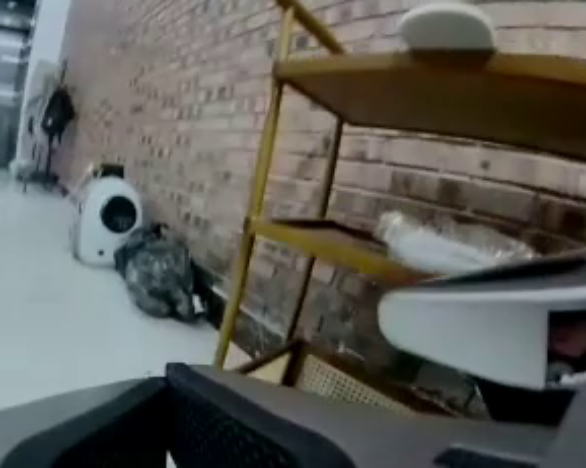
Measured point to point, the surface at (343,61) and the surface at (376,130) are 399mm apart.
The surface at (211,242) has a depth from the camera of 1062mm.
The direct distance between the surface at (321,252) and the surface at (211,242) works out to 758mm.
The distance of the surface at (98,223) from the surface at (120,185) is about 211mm.
